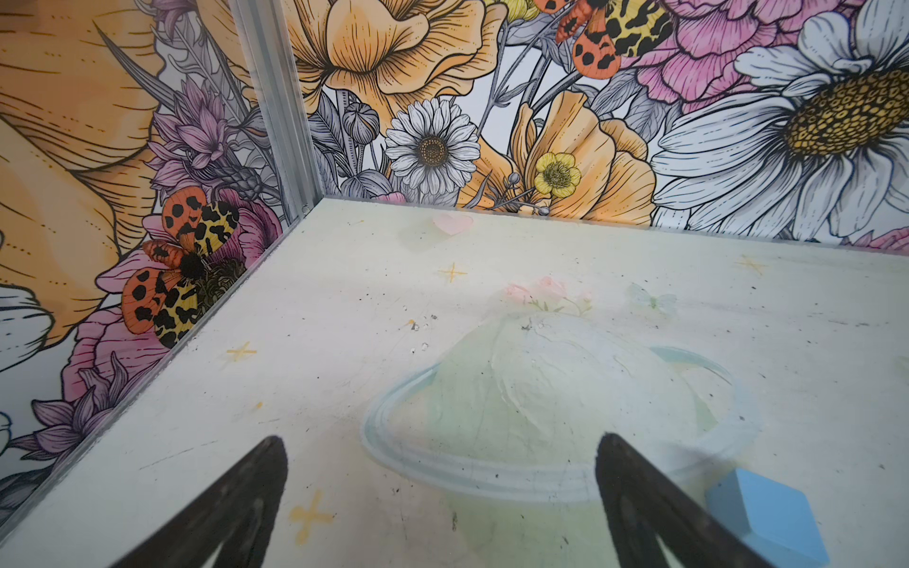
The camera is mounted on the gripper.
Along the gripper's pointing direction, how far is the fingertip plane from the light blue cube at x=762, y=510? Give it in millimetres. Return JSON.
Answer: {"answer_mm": 27}
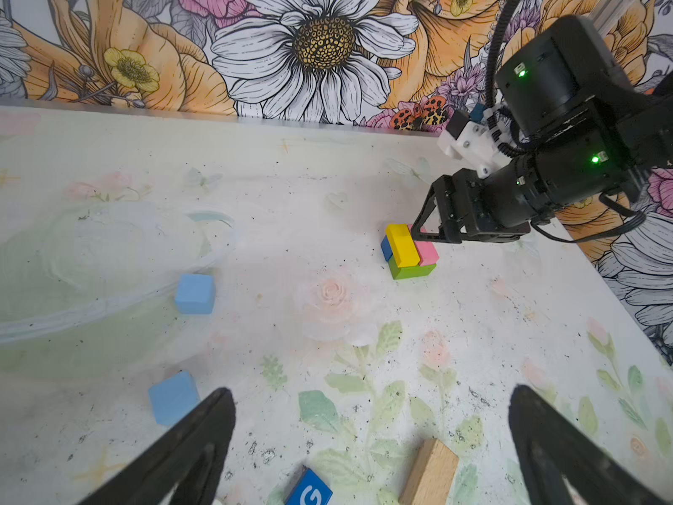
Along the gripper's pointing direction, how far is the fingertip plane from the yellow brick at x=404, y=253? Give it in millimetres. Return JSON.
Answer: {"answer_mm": 282}
